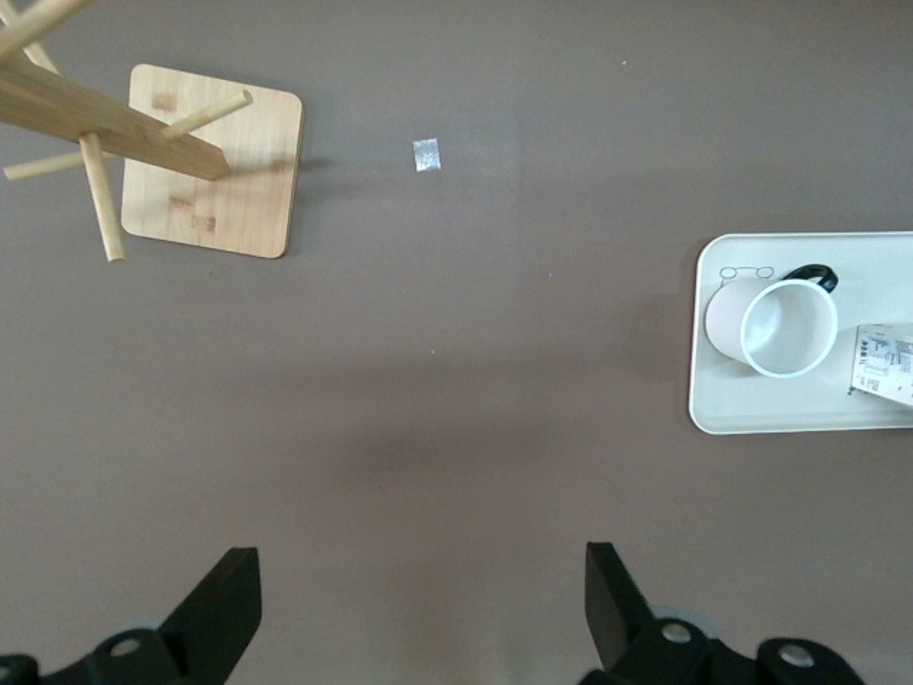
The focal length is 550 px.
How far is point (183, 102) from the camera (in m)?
0.528
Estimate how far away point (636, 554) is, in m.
0.643
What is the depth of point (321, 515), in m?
0.616
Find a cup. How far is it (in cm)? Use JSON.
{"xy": [771, 327], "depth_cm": 60.3}
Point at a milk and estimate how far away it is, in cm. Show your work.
Pixel: (883, 357)
Endpoints: (881, 324), (881, 397)
Span in pixels = 397 - 324 = 73 px
Actual span ~ 8.0 cm
Depth = focal length * actual span / span in pixels = 550 * 8.0 / 73 = 60.3 cm
